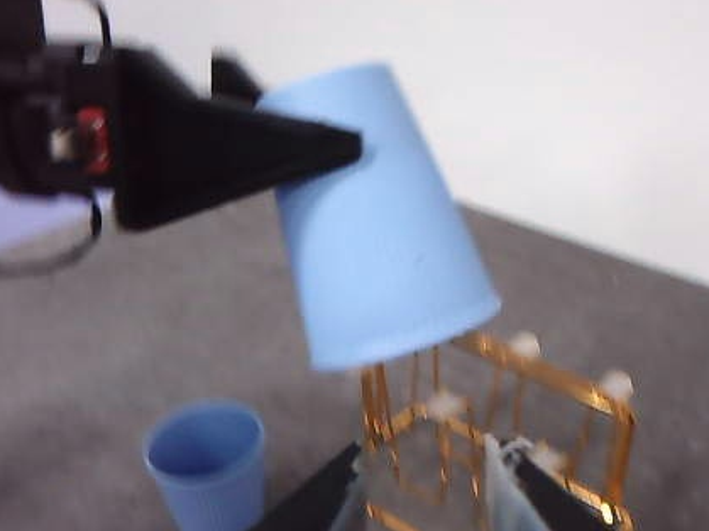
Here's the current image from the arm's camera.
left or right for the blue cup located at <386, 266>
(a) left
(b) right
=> (a)
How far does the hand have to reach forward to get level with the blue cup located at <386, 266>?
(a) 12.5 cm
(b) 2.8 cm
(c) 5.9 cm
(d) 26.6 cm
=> (a)
